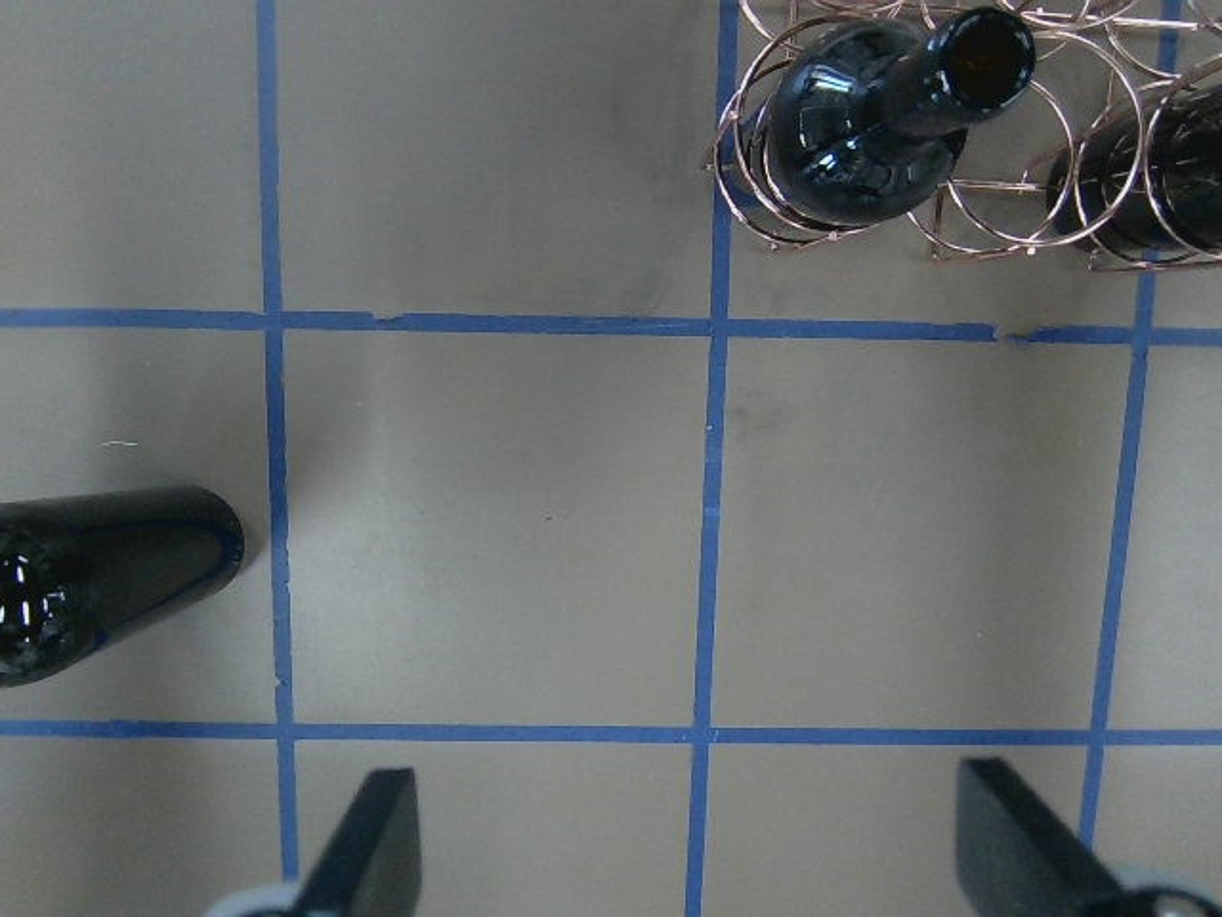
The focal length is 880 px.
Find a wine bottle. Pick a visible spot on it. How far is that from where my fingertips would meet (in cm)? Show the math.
Where the fingertips would meet: at (682, 784), depth ≈ 16.0 cm
Wine bottle: at (863, 123), depth ≈ 29.1 cm
Ahead = object depth - fingertip depth = 29.1 - 16.0 = 13.1 cm
Right of the fingertips ≈ 6.9 cm
Down from the fingertips ≈ -16.9 cm
Straight-line distance = sqrt(ahead^2 + right^2 + down^2) = sqrt(13.1^2 + 6.9^2 + (-16.9)^2) = 22.5 cm
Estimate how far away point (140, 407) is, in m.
0.488
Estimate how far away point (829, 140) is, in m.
0.306
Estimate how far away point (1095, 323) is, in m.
0.491
